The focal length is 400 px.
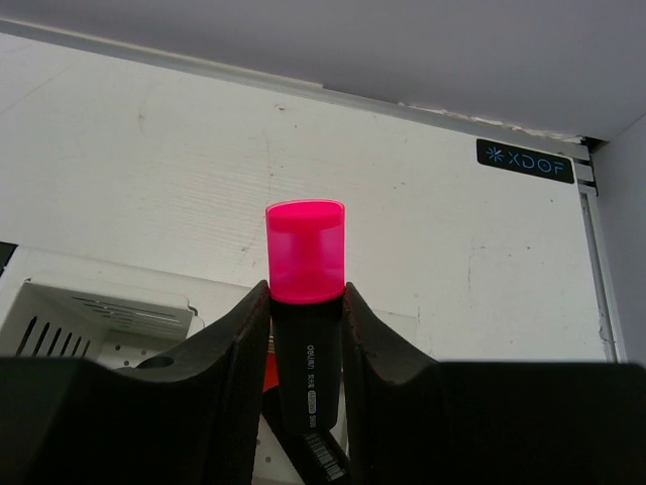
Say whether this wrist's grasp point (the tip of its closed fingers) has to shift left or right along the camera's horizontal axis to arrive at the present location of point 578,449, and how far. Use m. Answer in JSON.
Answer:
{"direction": "right", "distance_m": 0.026}

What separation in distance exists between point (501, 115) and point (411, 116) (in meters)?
0.109

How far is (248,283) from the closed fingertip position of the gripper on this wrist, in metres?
0.179

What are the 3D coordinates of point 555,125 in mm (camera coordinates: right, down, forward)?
(265, -140, 447)

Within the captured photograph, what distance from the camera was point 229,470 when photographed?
3.11 inches

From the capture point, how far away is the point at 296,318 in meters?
0.134

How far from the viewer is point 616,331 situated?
1.196 feet

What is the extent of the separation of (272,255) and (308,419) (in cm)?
6.8

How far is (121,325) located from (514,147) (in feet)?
1.335

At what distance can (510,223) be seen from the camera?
381 millimetres

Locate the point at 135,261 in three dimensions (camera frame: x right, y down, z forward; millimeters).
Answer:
(-149, 10, 312)

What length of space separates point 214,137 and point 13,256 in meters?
0.226

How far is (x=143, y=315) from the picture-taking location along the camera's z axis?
0.195m

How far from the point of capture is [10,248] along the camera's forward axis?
0.177 metres

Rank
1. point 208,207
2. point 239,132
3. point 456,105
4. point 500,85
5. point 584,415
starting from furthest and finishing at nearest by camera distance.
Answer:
point 456,105 > point 500,85 > point 239,132 > point 208,207 > point 584,415

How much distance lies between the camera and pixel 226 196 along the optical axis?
1.140 feet

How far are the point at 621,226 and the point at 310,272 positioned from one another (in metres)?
0.423

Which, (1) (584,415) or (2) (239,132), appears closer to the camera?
(1) (584,415)

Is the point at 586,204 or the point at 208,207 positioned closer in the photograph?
the point at 208,207

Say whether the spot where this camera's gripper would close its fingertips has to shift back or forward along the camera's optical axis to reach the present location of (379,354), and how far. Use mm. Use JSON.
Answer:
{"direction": "back", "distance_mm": 67}

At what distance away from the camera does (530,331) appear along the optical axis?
339 mm

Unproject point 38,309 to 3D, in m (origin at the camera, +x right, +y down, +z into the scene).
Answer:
(-0.133, 0.029, 0.183)

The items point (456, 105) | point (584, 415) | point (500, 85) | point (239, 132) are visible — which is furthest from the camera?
point (456, 105)

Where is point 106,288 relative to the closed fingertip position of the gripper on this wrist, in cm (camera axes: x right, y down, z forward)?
(-8.9, 0.1, 2.3)

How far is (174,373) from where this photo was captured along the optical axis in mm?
67

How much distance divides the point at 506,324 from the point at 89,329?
1.036ft

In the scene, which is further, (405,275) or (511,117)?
(511,117)
